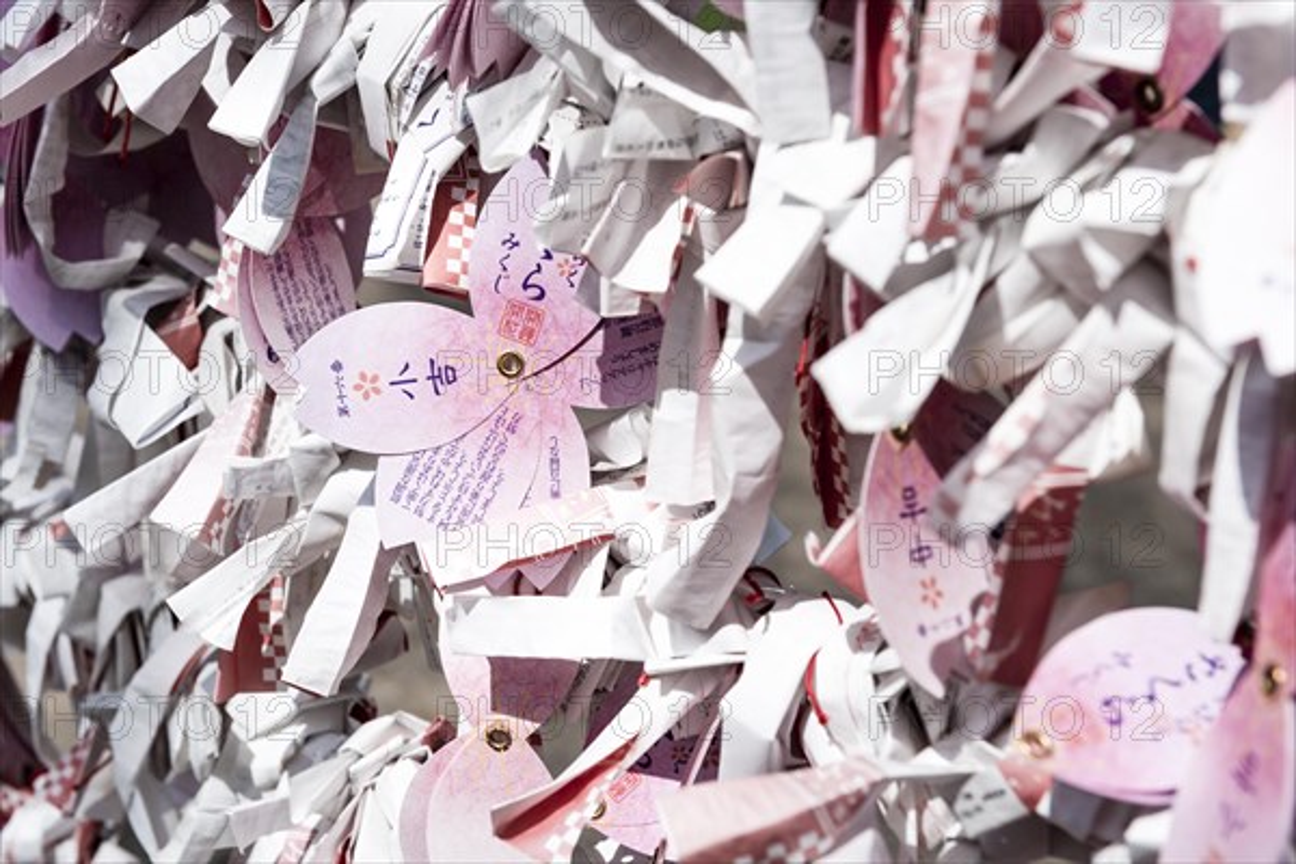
Measured point to point, the paper tag near (916, 562) and the paper cherry blossom cutout near (476, 379) are 16.1 centimeters apart.
Between the paper cherry blossom cutout near (476, 379) and the paper tag near (916, 562), the object deeper in the scene is the paper cherry blossom cutout.
The longest measurement of the paper tag near (916, 562) is around 6.4 centimeters.
